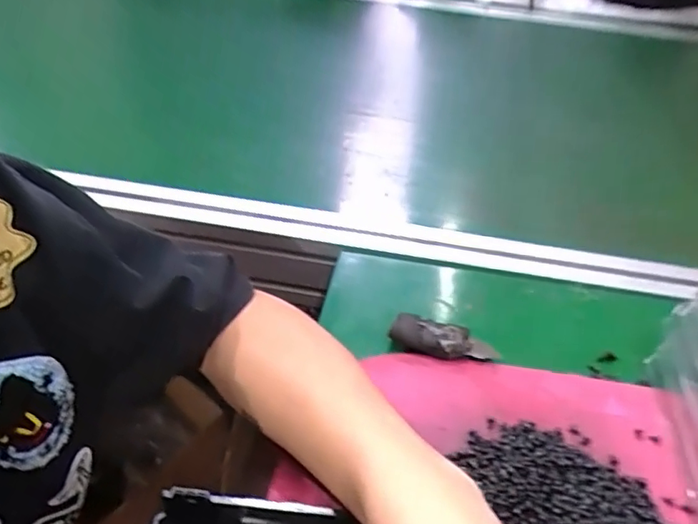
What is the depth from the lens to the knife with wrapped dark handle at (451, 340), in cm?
37.5
